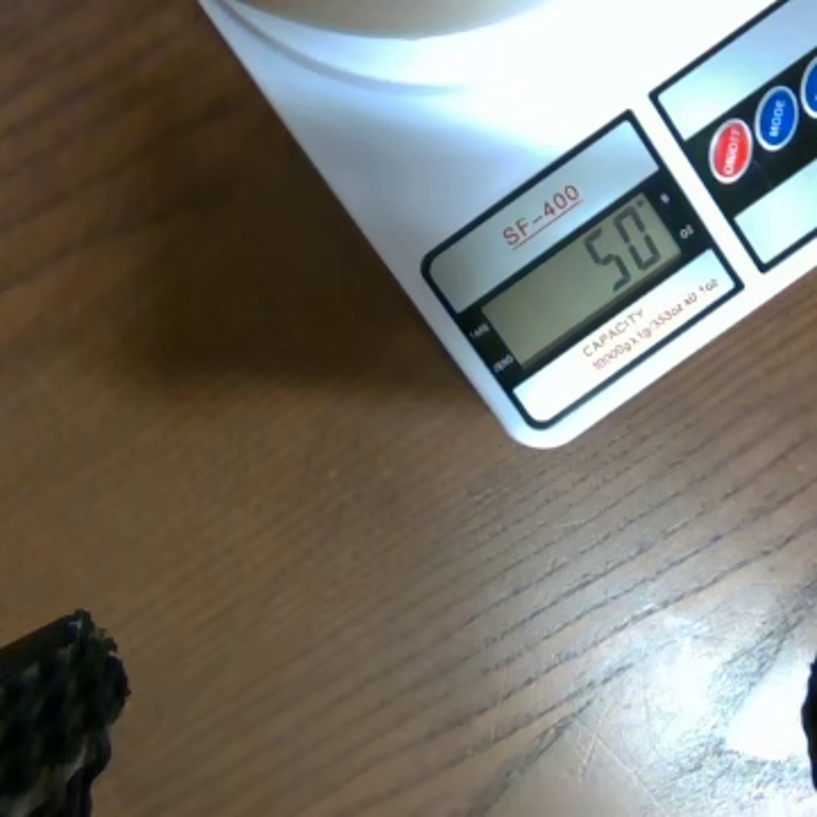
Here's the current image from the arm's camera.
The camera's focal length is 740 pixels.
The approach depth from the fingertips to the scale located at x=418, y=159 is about 12.5 centimeters.
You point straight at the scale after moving 1.2 centimeters left and 4.7 centimeters up.
